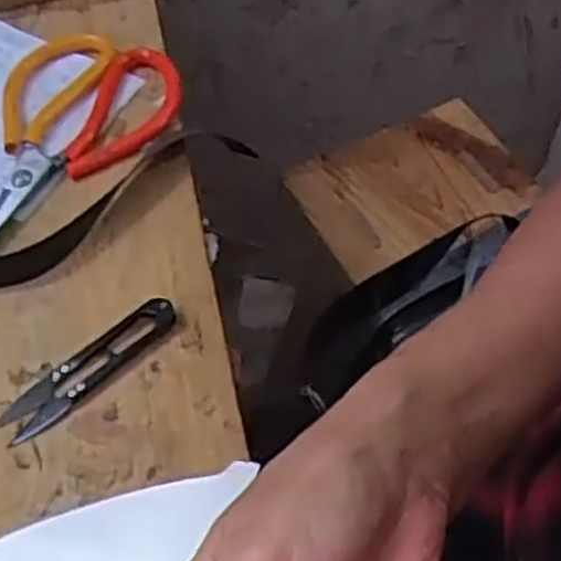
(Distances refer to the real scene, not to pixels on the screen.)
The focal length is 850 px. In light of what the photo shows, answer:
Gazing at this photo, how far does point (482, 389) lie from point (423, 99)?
83.2cm

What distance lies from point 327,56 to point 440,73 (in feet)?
0.475

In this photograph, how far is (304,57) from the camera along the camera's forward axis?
100.7 cm

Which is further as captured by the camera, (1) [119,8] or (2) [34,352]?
(1) [119,8]

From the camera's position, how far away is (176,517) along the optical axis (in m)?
0.384

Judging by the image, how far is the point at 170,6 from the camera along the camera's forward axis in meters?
0.924

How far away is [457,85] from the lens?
1.075 metres

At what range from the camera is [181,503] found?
38.8 cm

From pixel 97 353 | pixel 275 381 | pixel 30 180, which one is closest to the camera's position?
pixel 97 353

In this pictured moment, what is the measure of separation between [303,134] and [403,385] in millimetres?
827

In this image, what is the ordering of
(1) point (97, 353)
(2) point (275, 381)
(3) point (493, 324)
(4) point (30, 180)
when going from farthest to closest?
1. (2) point (275, 381)
2. (4) point (30, 180)
3. (1) point (97, 353)
4. (3) point (493, 324)

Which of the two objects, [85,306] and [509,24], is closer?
[85,306]

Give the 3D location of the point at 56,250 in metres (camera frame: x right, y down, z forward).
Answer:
(-0.125, -0.017, 0.473)

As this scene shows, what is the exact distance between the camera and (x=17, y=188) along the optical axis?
491mm

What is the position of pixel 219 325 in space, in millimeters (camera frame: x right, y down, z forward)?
(-32, 24, 448)

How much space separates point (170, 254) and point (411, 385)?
21.6 centimetres

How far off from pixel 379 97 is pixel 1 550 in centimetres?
80.2

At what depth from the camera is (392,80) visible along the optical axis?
3.437 feet

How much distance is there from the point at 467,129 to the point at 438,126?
0.027 meters

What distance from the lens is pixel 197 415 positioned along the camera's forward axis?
0.417 m

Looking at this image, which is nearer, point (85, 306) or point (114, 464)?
point (114, 464)

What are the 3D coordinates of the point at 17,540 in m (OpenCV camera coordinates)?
(-0.119, 0.117, 0.379)

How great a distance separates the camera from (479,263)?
0.685 metres
